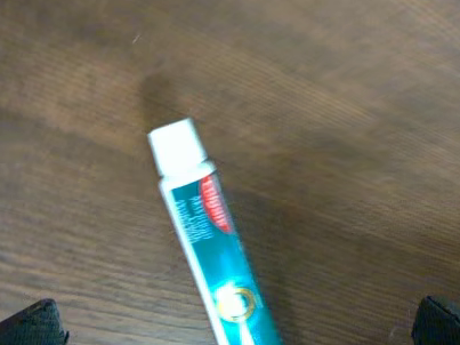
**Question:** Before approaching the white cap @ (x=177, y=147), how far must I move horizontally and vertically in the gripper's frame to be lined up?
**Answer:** Left by 0.025 m / up by 0.023 m

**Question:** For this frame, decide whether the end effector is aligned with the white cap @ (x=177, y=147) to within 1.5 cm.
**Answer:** No

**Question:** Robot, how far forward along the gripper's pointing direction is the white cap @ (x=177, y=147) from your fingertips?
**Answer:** 0.065 m

